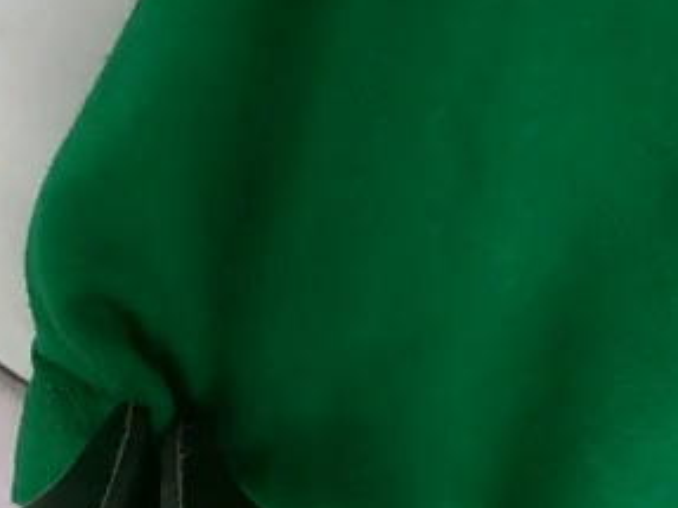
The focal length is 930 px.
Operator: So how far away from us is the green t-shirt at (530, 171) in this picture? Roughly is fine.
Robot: 11 cm
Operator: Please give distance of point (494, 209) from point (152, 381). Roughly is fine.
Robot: 5 cm
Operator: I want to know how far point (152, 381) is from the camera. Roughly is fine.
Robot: 13 cm
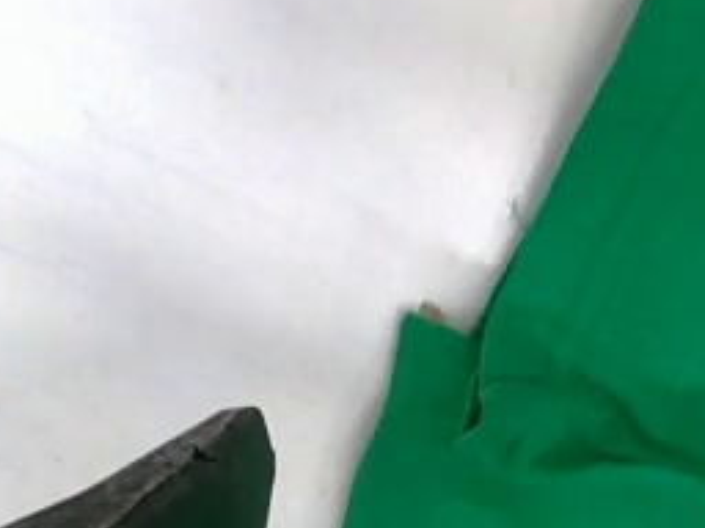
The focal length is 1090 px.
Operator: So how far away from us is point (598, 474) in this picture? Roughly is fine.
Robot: 25 cm
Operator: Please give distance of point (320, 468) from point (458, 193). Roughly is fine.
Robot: 8 cm
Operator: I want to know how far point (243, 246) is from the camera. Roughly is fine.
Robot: 25 cm
